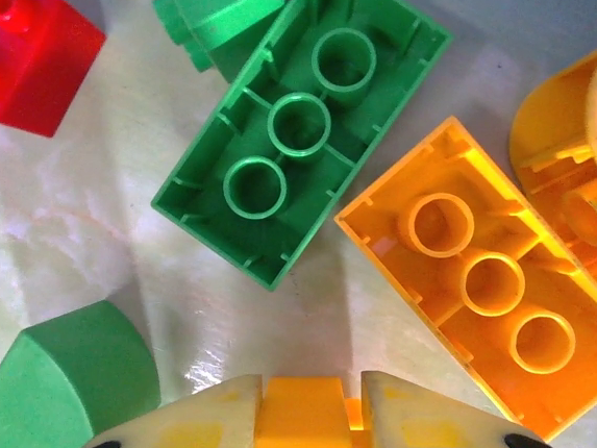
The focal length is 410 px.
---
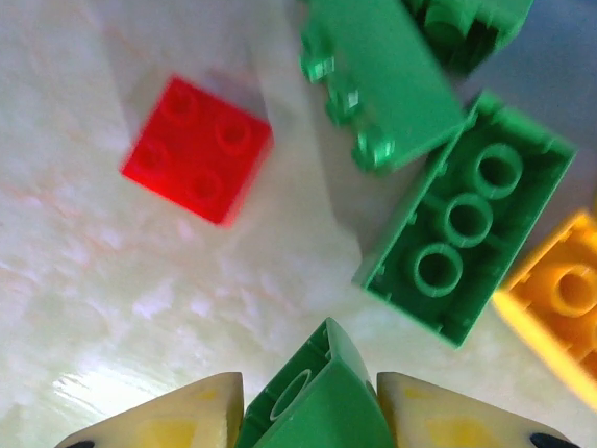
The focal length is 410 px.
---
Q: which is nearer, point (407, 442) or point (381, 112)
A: Going with point (407, 442).
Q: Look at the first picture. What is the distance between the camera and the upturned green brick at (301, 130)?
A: Looks like 3.8 in.
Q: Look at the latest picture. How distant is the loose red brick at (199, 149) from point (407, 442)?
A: 3.3 in or so.
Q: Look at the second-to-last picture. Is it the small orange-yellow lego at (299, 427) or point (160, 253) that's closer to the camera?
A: The small orange-yellow lego at (299, 427) is closer.
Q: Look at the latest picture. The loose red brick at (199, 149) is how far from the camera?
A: Roughly 4.3 in from the viewpoint.
